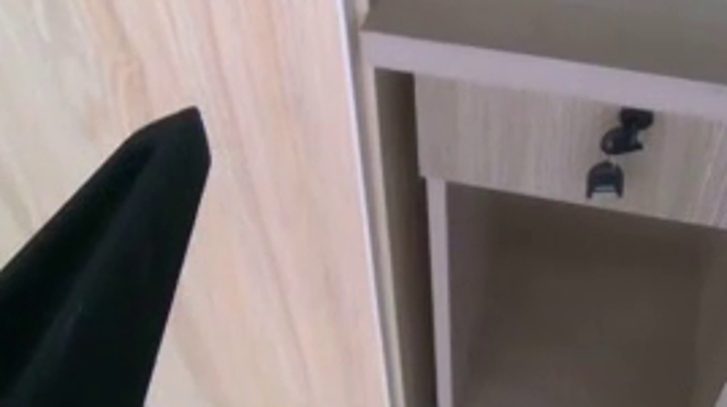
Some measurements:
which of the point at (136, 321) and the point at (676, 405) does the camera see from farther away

The point at (676, 405)

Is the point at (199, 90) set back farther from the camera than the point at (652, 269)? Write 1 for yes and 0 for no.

0

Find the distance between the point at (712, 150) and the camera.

53.4 centimeters

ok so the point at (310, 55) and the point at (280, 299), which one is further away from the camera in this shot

The point at (280, 299)

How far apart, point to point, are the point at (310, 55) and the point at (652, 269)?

63.9 centimeters

